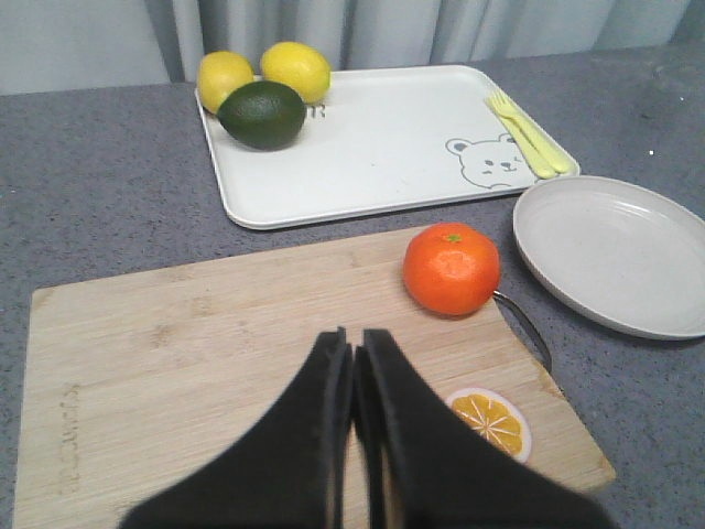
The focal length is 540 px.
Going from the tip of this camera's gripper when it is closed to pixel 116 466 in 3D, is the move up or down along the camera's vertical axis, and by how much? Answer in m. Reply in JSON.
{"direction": "down", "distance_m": 0.090}

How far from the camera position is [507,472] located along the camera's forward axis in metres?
0.063

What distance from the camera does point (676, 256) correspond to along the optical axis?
508mm

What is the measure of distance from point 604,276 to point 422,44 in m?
0.383

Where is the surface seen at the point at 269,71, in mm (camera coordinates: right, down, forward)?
(-89, -182, 581)

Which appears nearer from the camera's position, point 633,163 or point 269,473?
point 269,473

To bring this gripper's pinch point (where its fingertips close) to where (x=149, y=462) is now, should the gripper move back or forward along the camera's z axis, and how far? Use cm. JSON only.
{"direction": "forward", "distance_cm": 19.0}

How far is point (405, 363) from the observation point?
0.310ft

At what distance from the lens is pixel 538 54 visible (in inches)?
31.63

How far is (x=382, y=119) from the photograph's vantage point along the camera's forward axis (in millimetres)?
621

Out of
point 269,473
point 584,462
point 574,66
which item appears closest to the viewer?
point 269,473

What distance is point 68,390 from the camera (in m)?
0.330

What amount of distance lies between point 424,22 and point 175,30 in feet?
0.975

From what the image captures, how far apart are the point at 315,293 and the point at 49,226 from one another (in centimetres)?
22.6

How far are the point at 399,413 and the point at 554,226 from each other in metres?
0.480

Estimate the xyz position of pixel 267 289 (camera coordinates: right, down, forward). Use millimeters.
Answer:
(-64, 35, 406)

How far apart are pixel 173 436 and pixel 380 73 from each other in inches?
19.88

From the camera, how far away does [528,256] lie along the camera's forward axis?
0.453 meters

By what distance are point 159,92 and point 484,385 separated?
46.6 cm

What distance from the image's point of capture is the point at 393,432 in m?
0.074

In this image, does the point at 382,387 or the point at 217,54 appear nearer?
the point at 382,387

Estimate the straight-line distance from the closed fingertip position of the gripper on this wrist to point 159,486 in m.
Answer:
0.232

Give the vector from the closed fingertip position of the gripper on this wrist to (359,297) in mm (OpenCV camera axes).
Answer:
(5, 9, 297)

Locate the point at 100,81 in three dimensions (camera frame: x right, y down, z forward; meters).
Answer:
(-0.275, -0.176, 0.598)

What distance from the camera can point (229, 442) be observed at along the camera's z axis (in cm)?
32.0

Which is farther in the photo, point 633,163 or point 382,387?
point 633,163

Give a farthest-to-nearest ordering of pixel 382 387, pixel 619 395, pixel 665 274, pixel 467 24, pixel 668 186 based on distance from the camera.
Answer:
pixel 467 24, pixel 668 186, pixel 665 274, pixel 619 395, pixel 382 387
